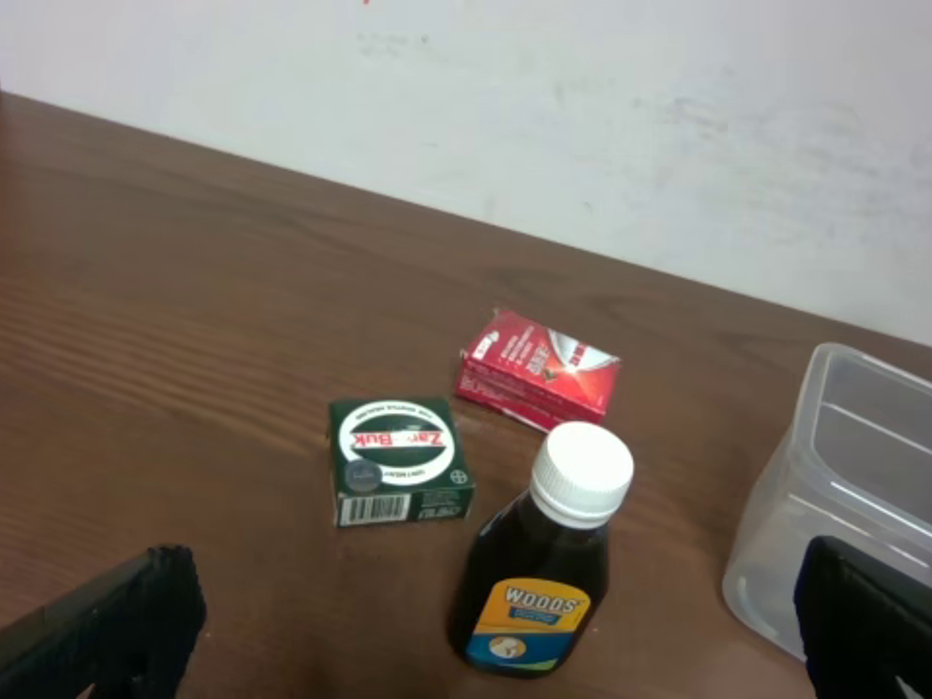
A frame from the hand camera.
Is my hand nearer to the dark green Zam-Buk box near x=399, y=465 or to the white cap near x=585, y=465?
Answer: white cap
How far must I translate sideways so my jaws align with the container near x=909, y=474, in cm?
Answer: right by 21
Tell me the distance from the camera to the container near x=909, y=474. (in cm) Leave out the unit.
Answer: 31
